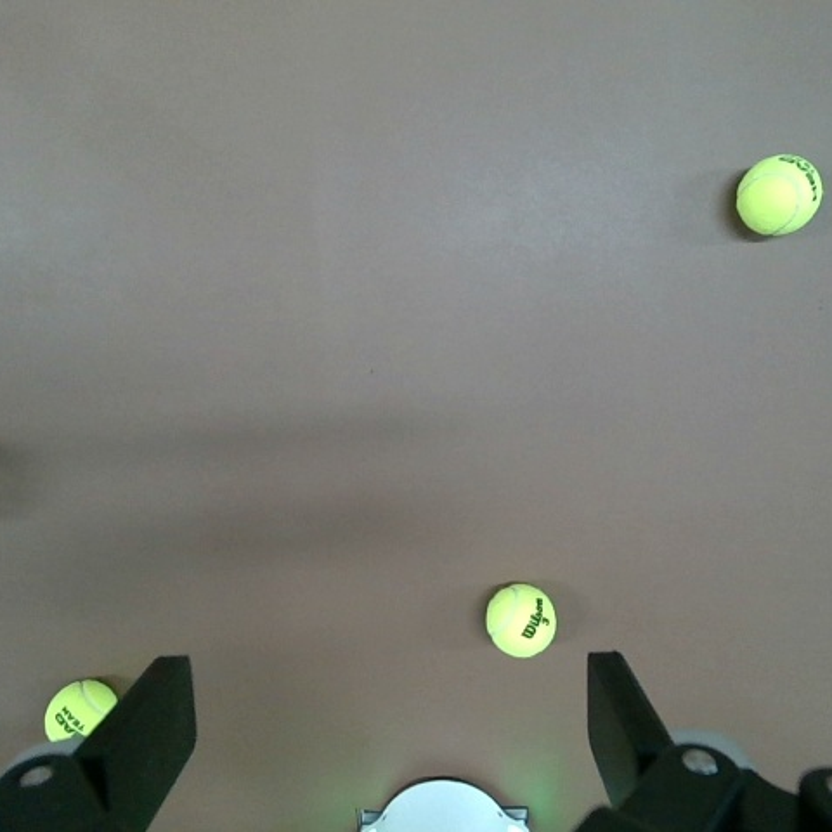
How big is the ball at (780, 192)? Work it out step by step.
Actual size: about 6.5 cm
Endpoints: (780, 155), (780, 234)
Size in the image = 234 - 155 = 79 px
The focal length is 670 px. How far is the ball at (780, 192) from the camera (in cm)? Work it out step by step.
Distance from the camera = focal length * actual size / size in the image = 670 * 6.5 / 79 = 55.1 cm
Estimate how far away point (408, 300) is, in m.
0.637
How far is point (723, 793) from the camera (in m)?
0.097
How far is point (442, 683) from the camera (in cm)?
70.7
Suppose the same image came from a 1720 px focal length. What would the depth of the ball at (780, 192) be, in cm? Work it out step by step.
Distance from the camera = focal length * actual size / size in the image = 1720 * 6.5 / 79 = 141.5 cm
